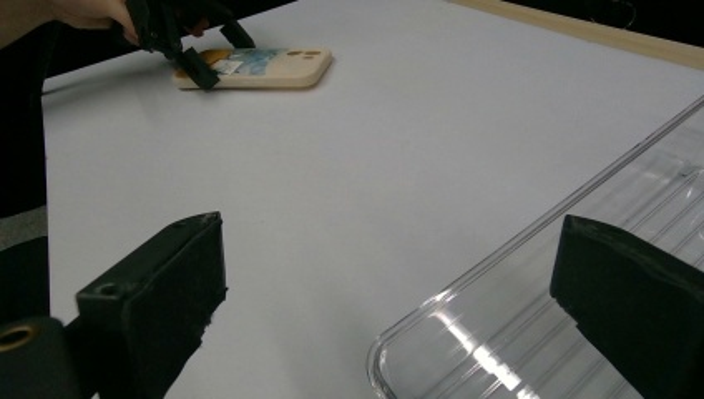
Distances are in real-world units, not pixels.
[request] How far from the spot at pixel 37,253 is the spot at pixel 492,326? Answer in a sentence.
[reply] The spot at pixel 492,326 and the spot at pixel 37,253 are 360 mm apart.
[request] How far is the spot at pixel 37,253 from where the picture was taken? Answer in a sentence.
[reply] Measured from the camera, the spot at pixel 37,253 is 304 mm away.
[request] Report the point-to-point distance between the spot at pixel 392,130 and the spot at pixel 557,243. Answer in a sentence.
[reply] The distance from the spot at pixel 392,130 to the spot at pixel 557,243 is 147 mm.
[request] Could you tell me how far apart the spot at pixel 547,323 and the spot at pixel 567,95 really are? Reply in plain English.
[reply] Straight-line distance, the spot at pixel 547,323 to the spot at pixel 567,95: 205 mm.
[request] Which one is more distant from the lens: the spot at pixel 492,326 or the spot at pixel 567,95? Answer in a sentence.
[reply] Of the spot at pixel 492,326 and the spot at pixel 567,95, the one sitting further away is the spot at pixel 567,95.
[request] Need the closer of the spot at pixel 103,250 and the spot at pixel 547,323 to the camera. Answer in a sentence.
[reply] Of the two, the spot at pixel 103,250 and the spot at pixel 547,323, the one nearest the camera is the spot at pixel 547,323.
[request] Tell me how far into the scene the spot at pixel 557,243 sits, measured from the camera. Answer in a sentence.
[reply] The z-distance from the camera to the spot at pixel 557,243 is 199 mm.
